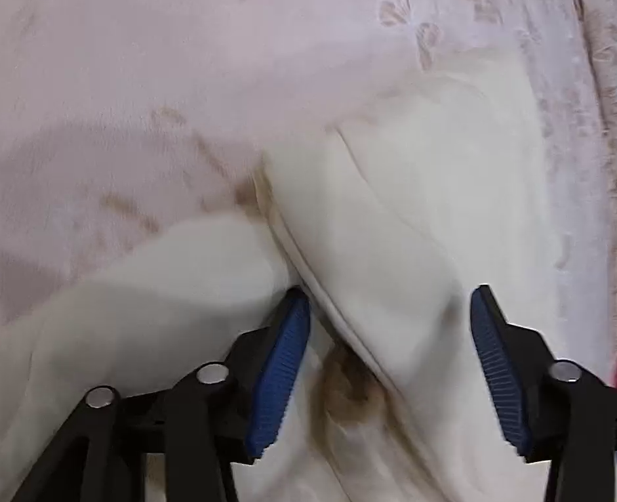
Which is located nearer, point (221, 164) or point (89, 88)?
point (89, 88)

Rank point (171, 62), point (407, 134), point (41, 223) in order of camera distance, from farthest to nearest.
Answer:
1. point (407, 134)
2. point (171, 62)
3. point (41, 223)

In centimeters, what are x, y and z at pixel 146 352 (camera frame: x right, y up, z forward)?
(-4.3, -2.7, 9.7)

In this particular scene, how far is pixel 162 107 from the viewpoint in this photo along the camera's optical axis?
11.2cm

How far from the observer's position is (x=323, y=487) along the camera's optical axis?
0.457 ft

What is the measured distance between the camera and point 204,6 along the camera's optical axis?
116mm

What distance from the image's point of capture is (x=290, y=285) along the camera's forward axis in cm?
12.1

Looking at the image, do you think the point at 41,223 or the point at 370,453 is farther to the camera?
the point at 370,453

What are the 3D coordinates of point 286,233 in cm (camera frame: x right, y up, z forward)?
(-0.6, 0.5, 11.5)

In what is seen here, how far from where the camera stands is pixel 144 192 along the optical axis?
0.111 metres

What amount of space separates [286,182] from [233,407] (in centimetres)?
6.3

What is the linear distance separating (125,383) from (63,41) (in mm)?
91

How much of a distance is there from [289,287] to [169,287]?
37 mm

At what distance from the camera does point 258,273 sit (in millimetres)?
113

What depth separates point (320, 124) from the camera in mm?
159

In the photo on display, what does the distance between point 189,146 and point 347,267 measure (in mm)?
61

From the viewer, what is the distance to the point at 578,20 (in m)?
0.811

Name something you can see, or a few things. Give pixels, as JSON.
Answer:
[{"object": "cream garment", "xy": [442, 170]}]
